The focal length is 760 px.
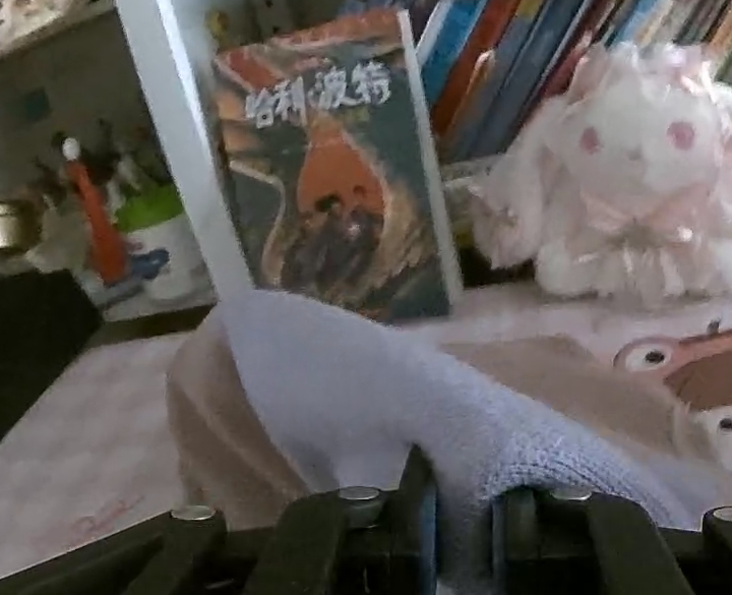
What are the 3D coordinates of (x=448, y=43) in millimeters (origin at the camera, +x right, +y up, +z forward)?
(65, 209, 600)

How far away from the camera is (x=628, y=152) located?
46.1 cm

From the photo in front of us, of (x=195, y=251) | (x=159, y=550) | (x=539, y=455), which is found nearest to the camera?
(x=159, y=550)

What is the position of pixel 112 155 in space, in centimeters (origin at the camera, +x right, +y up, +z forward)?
(-29.6, 16.1, 83.7)

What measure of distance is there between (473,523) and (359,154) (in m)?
0.458

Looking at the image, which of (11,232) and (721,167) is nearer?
(721,167)

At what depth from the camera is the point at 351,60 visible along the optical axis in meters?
0.528

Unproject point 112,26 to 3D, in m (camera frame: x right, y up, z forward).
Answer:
(-0.325, 0.331, 0.874)

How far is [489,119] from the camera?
2.037ft

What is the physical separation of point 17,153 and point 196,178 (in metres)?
0.476

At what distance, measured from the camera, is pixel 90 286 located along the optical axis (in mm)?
789

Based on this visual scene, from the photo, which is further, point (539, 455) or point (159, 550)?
point (539, 455)

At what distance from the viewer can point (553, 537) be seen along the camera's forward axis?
95 millimetres

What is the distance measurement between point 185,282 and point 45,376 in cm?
16.7

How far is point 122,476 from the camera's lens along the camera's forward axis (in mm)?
496

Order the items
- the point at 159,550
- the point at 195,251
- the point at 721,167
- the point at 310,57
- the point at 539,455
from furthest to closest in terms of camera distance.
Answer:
the point at 195,251 > the point at 310,57 > the point at 721,167 > the point at 539,455 > the point at 159,550

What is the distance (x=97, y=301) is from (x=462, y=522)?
2.412 feet

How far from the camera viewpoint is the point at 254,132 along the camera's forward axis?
0.578 metres

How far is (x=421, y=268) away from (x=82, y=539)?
301mm

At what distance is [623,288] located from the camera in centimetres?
49.2

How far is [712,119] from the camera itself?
44.2 cm

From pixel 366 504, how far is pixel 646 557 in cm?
3.8

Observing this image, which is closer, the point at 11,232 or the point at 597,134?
the point at 597,134
